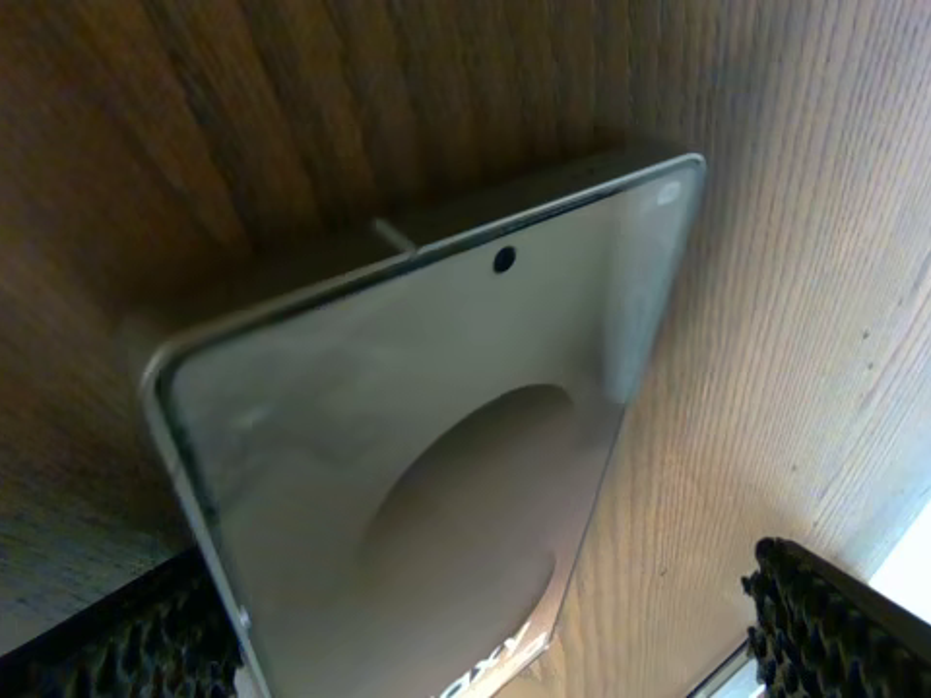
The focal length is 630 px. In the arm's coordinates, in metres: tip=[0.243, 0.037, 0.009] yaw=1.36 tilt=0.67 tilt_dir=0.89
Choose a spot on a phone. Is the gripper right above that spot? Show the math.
Phone: at (390, 386)
Where the gripper would land: (451, 508)
Error right in the picture ≈ -0.007 m
Error up in the picture ≈ 0.033 m
Picture right, in the arm's axes = (cos(yaw), sin(yaw)) = (cos(1.36), sin(1.36)) = (0.209, 0.978)
Picture up, in the arm's axes = (-sin(yaw), cos(yaw)) = (-0.978, 0.209)
Move = error right × picture right + error up × picture up = -0.007 × (0.209, 0.978) + 0.033 × (-0.978, 0.209) = (-0.034, 0.000) m
New position = tip + move = (0.243, 0.037) + (-0.034, 0.000) = (0.209, 0.037) m
Distance to move = √((-0.034)² + 0.000²) = 0.034 m
Lined up (within 0.02 m)? 0.034 ≥ 0.02, so no
